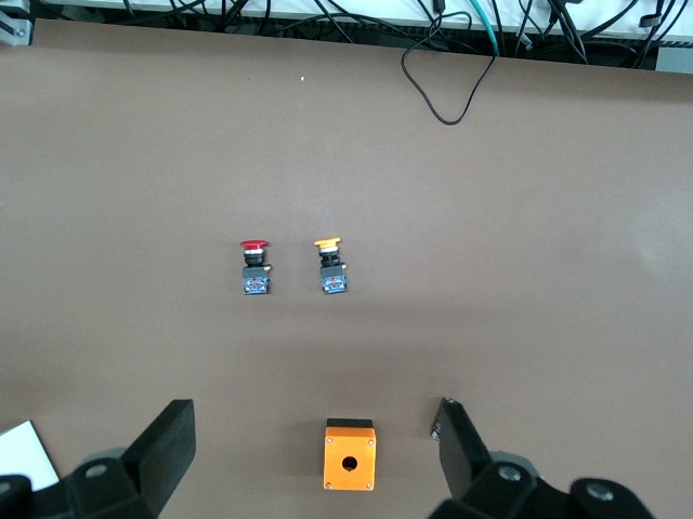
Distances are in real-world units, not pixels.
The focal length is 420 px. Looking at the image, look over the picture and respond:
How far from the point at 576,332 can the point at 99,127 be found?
2.610 feet

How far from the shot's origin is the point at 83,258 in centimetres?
63.0

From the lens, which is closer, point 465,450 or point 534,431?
point 465,450

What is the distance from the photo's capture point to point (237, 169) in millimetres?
628

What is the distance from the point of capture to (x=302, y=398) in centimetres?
64.9

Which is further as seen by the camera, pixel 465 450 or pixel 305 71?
pixel 305 71

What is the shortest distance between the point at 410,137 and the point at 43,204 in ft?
1.844

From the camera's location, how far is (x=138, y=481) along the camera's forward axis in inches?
4.42

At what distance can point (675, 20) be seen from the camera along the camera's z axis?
60.0 centimetres

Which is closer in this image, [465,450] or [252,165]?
[465,450]

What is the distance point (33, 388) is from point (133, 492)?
2.313ft

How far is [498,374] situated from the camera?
654mm

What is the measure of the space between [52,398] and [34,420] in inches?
1.75

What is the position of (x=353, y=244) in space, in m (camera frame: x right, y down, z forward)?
(0.007, -0.025, 0.638)

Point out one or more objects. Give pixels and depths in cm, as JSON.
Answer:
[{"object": "button", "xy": [253, 267], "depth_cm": 61.4}]

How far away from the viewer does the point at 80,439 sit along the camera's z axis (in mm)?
645

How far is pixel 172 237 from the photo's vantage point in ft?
2.072

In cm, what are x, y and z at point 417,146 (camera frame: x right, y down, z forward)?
(10.3, -17.4, 63.3)
